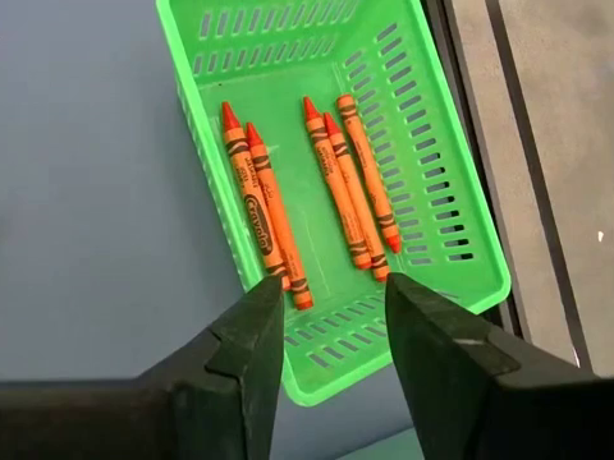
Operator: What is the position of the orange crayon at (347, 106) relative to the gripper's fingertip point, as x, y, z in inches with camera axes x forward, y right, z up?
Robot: 4.2, 0.7, 3.2
